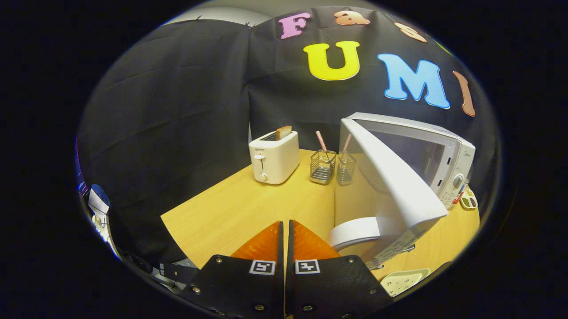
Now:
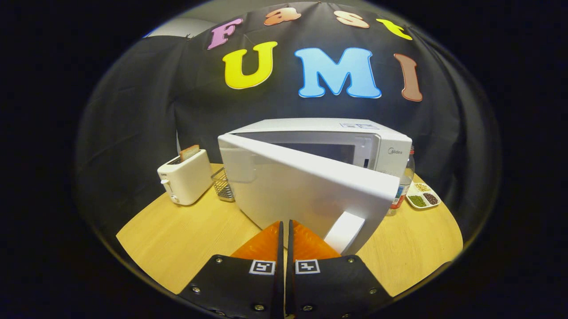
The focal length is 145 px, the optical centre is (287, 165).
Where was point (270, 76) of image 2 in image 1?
[357, 73]
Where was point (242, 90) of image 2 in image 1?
[329, 81]
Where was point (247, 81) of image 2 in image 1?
[335, 74]
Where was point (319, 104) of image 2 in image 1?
[401, 106]
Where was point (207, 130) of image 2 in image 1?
[286, 115]
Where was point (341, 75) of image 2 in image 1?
[420, 84]
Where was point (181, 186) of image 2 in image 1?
[276, 164]
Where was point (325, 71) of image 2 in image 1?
[406, 77]
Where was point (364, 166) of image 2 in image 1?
[446, 163]
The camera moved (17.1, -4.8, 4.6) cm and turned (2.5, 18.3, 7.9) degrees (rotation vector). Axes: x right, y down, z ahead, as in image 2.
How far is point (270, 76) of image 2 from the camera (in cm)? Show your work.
Match in image 1: (357, 73)
Lens distortion: too large to triangulate
Estimated depth ≈ 54.7 cm
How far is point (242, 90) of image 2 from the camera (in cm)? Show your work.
Match in image 1: (329, 81)
Lens distortion: too large to triangulate
Estimated depth ≈ 59.9 cm
